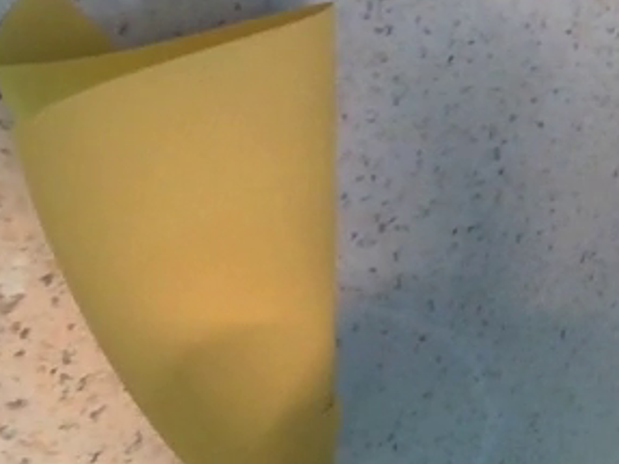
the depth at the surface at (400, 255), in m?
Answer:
About 0.238m
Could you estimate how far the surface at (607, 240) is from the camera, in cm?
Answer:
About 35.7cm
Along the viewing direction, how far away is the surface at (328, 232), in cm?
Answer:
About 19.7cm
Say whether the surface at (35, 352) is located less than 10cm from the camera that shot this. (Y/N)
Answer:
N
